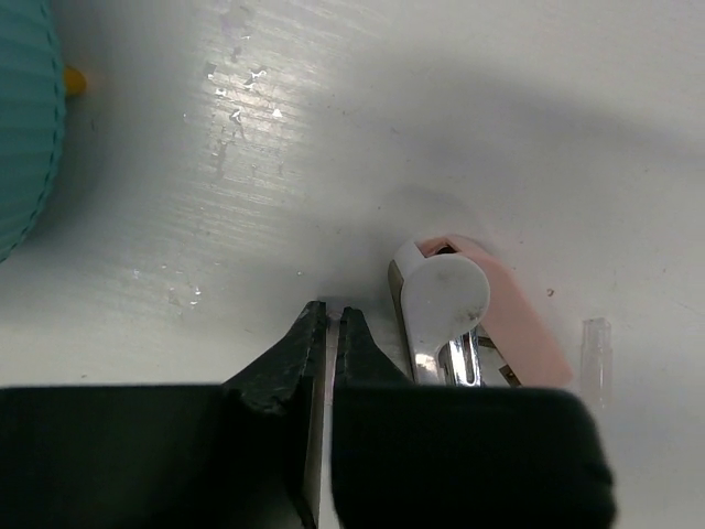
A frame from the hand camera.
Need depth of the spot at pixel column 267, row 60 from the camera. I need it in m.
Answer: Depth: 0.130 metres.
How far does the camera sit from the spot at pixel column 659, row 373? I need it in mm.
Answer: It's about 164 millimetres away.
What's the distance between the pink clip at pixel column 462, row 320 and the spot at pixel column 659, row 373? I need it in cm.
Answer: ~9.6 centimetres
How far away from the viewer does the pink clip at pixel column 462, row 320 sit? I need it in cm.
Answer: Roughly 12.8 centimetres.
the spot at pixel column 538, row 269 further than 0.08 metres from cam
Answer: Yes
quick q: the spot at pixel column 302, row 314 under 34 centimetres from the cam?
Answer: Yes
